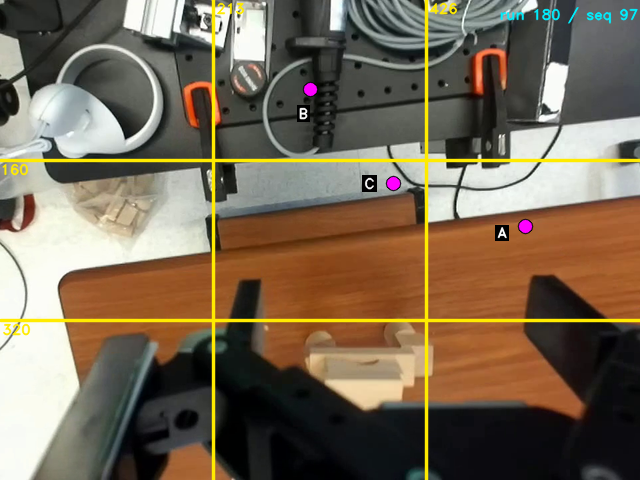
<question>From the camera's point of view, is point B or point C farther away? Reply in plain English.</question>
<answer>Comparing point B and point C, the more distant object is point C.</answer>
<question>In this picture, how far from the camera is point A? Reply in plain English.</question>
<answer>Point A has a depth from the camera of 18.7 inches.</answer>
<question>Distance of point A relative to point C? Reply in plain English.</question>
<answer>Measured point to point, point C and point A are 27.7 inches apart.</answer>
